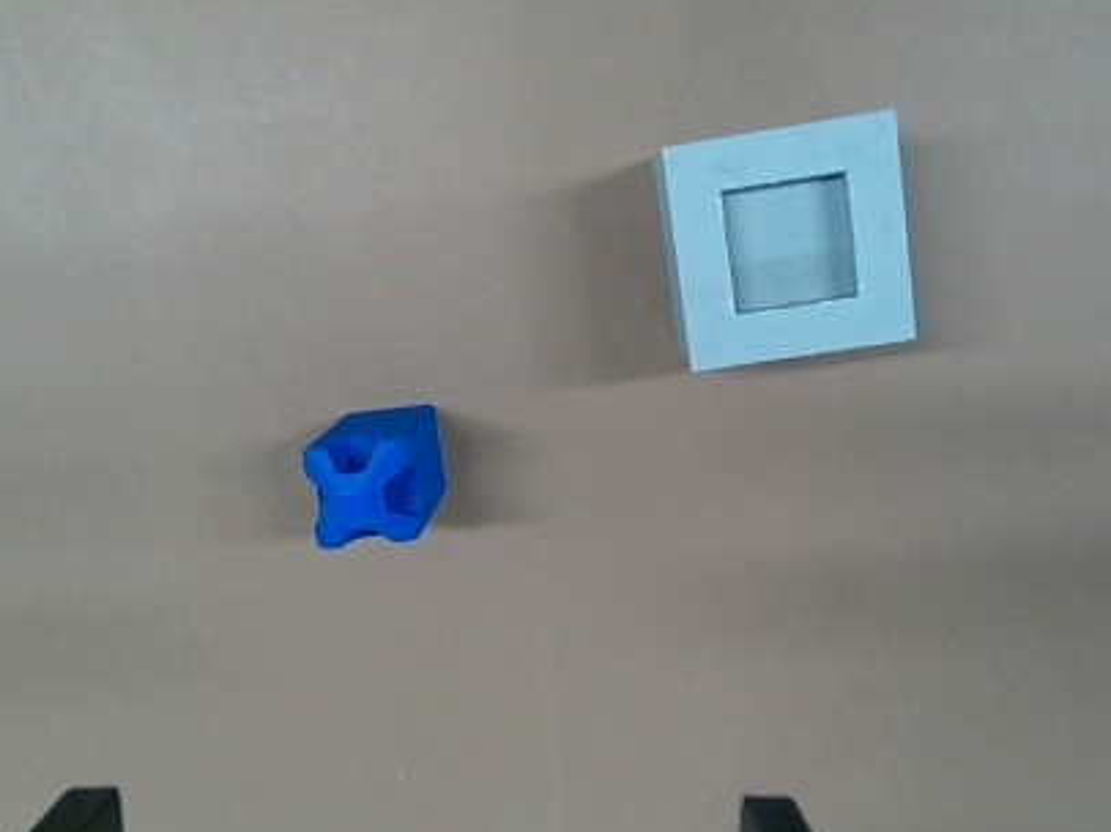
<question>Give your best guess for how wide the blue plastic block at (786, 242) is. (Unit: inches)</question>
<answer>I'd estimate 3.6 in.</answer>
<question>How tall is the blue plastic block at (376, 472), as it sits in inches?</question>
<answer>It's 3.7 in tall.</answer>
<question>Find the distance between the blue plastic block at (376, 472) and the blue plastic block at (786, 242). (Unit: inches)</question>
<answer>Estimated: 7.6 in.</answer>
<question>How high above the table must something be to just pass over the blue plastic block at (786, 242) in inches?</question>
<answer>Its top is 3.1 in up.</answer>
